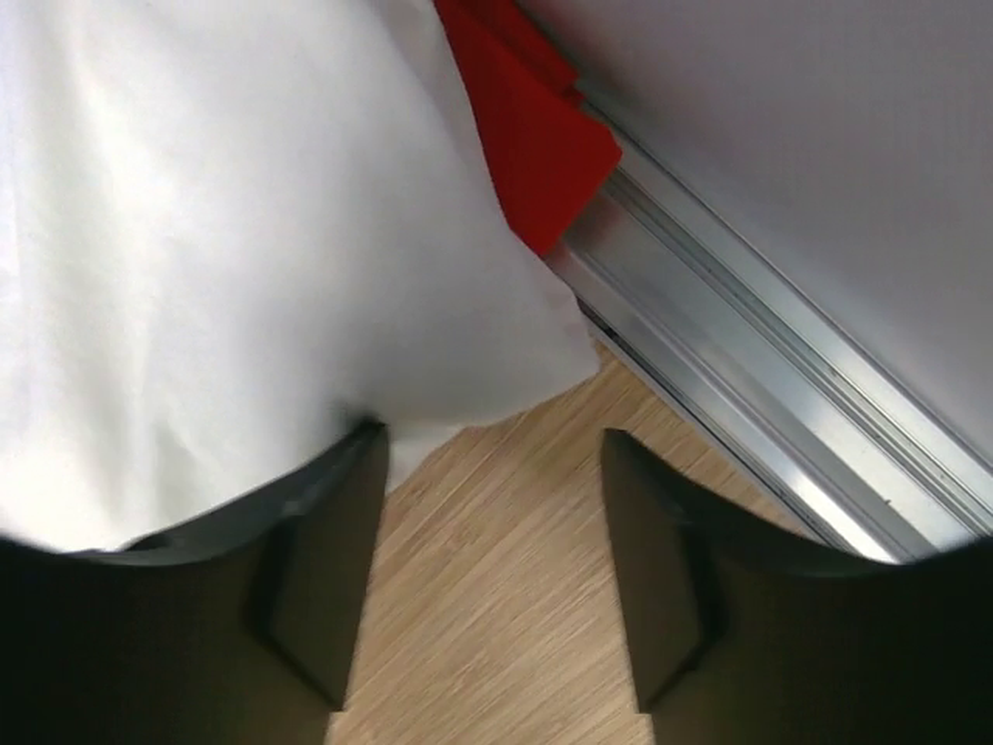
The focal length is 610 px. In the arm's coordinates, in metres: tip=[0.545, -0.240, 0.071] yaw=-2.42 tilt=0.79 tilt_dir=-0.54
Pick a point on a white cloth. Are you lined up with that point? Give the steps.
White cloth: pixel (259, 249)
Going straight down, the gripper lands at: (535, 408)
Offset right in the picture ≈ -0.042 m
Offset up in the picture ≈ 0.046 m
Picture right, in the arm's axes = (cos(yaw), sin(yaw)) = (cos(-2.42), sin(-2.42)) = (-0.751, -0.661)
Picture up, in the arm's axes = (-sin(yaw), cos(yaw)) = (0.661, -0.751)
Move = offset right · picture right + offset up · picture up = -0.042 · (-0.751, -0.661) + 0.046 · (0.661, -0.751) = (0.062, -0.007) m
Goal = tip + move = (0.545, -0.240) + (0.062, -0.007) = (0.607, -0.247) m
Distance to move = √(0.062² + (-0.007)²) = 0.062 m
Lined up (within 0.02 m)? 0.062 ≥ 0.02, so no
